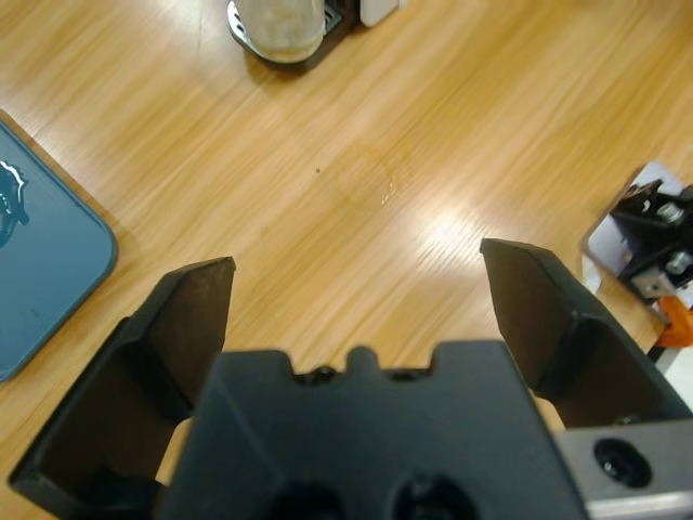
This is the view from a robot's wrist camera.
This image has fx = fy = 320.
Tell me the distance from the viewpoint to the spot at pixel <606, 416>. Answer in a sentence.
The distance from the camera to the spot at pixel <606, 416> comes out to 0.069 m.
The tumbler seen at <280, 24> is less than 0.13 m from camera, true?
No.
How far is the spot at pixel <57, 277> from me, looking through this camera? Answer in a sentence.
Looking through the camera, the spot at pixel <57, 277> is about 0.266 m away.
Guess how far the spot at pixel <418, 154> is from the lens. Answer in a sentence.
The spot at pixel <418, 154> is at a depth of 0.291 m.
